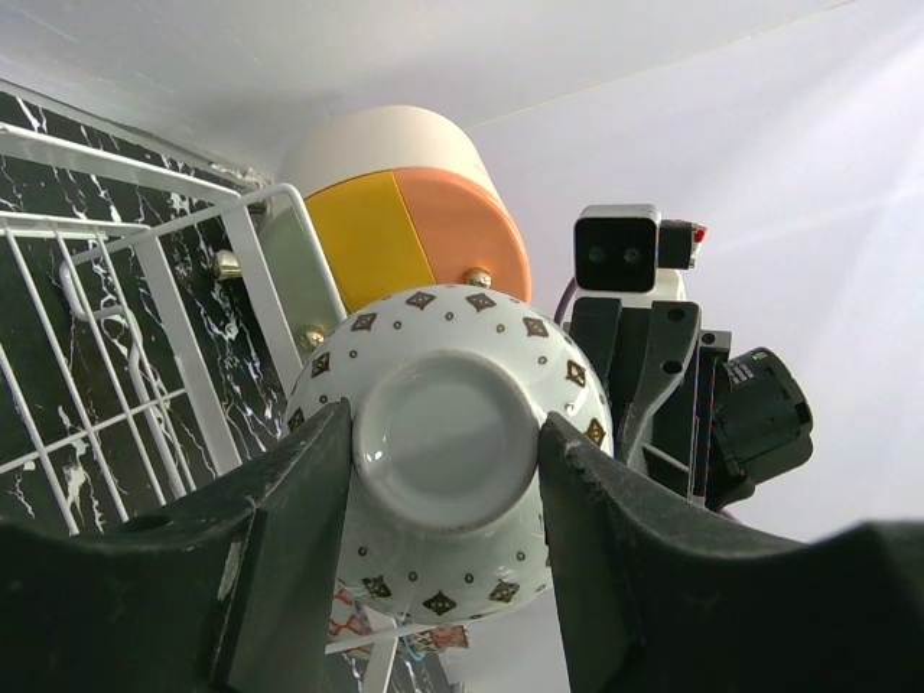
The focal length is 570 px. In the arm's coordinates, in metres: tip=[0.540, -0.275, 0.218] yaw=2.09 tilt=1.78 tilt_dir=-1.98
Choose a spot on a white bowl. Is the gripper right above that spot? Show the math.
White bowl: at (451, 371)
Where the gripper would land: (444, 422)
Offset right in the image ≈ -0.012 m
Offset up in the image ≈ 0.002 m
Image right, in the arm's axes = (cos(yaw), sin(yaw)) = (cos(2.09), sin(2.09)) = (-0.496, 0.868)
Image up, in the arm's axes = (-sin(yaw), cos(yaw)) = (-0.868, -0.496)
Move = offset right * image right + offset up * image up = -0.012 * (-0.496, 0.868) + 0.002 * (-0.868, -0.496) = (0.004, -0.011) m
Target = tip + move = (0.540, -0.275) + (0.004, -0.011) = (0.544, -0.286) m
Length of the move = sqrt(0.004^2 + (-0.011)^2) = 0.012 m
Lined up (within 0.02 m)? 0.012 < 0.02, so yes
